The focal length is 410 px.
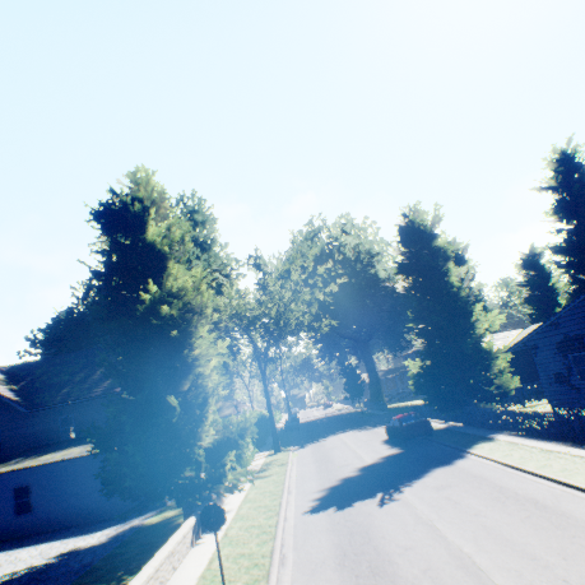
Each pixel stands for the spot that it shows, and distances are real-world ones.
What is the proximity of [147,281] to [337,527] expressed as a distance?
41.0 feet

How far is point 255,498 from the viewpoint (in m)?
17.6

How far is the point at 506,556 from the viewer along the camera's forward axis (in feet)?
27.1

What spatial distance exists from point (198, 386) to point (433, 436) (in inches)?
632

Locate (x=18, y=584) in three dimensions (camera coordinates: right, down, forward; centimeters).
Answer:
(-912, 973, 1252)

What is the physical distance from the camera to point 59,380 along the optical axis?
29.1 meters

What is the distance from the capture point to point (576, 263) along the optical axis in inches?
1730

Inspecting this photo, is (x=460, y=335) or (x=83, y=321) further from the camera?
(x=83, y=321)

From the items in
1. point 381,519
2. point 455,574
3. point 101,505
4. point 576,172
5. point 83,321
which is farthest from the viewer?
point 576,172

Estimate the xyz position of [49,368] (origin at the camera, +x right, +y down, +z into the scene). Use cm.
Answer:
(-1891, 605, 3086)

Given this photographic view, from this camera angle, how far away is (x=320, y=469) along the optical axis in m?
22.1

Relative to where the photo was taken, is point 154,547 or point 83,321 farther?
point 83,321

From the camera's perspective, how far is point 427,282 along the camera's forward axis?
1151 inches

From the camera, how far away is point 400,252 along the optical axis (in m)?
30.3

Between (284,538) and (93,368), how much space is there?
906 inches

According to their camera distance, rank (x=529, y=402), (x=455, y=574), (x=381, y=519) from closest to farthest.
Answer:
(x=455, y=574) → (x=381, y=519) → (x=529, y=402)

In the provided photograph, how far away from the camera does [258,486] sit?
2038 cm

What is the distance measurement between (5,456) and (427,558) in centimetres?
2833

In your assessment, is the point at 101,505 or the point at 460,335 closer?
the point at 101,505

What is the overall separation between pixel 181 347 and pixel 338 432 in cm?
2686

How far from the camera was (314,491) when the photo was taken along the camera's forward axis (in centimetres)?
1737

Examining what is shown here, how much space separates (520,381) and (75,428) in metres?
39.5

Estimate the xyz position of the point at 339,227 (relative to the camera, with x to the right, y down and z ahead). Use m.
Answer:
(7.57, -10.16, 67.64)
